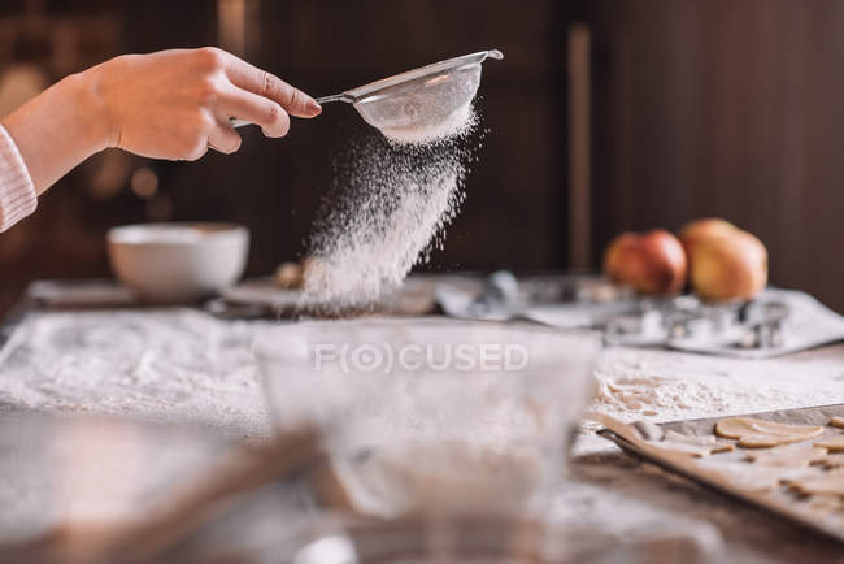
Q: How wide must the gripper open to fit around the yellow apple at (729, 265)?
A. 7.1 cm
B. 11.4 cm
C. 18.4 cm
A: A
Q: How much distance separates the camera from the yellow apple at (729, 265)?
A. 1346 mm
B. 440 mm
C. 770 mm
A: A
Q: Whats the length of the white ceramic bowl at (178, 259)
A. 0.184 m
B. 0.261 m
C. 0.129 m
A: C
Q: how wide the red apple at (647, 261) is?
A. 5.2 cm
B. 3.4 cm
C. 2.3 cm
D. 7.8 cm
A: D
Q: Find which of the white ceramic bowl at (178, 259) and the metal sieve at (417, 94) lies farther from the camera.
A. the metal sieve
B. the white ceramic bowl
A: B
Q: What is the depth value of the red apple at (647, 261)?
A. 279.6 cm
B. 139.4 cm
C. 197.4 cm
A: B
